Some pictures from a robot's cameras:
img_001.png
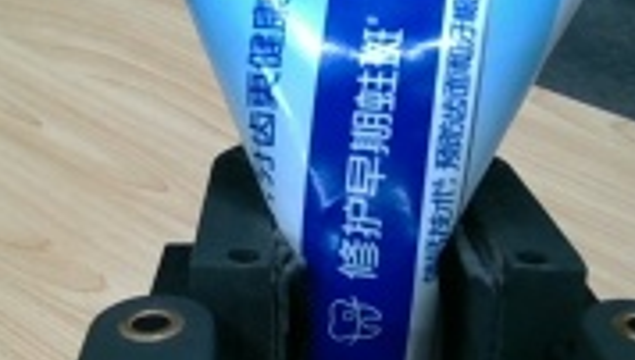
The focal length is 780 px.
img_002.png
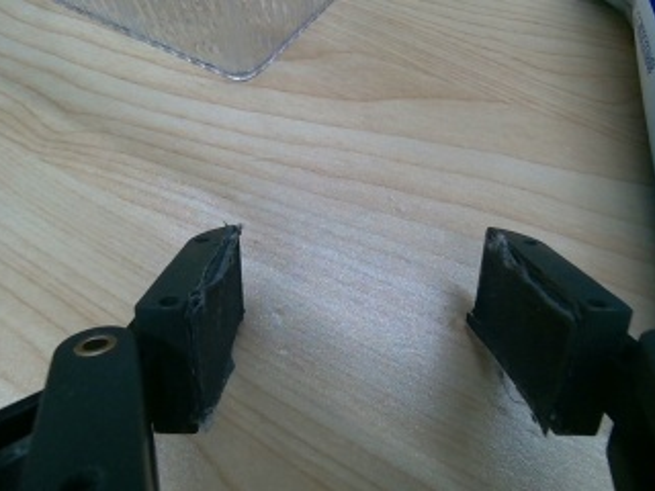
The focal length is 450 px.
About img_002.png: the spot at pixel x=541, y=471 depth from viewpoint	9.2 cm.
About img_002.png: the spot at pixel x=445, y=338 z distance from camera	10.5 cm.
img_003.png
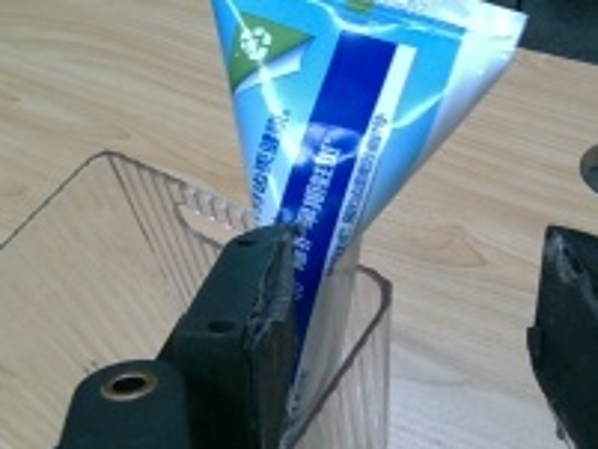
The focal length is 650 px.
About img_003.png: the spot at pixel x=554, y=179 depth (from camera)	32.6 cm.
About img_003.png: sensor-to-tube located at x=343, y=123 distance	11.8 cm.
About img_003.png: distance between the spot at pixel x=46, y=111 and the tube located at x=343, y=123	36.2 cm.
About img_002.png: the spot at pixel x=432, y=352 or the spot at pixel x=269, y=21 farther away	The spot at pixel x=269, y=21.
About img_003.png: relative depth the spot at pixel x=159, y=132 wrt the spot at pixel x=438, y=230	8.8 cm.
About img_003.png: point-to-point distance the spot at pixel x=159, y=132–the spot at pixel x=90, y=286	20.0 cm.
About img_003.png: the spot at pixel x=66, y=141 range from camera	41.0 cm.
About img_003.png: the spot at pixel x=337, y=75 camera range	11.8 cm.
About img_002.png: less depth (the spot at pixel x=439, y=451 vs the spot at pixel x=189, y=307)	The spot at pixel x=189, y=307.
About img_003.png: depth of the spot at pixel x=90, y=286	21.9 cm.
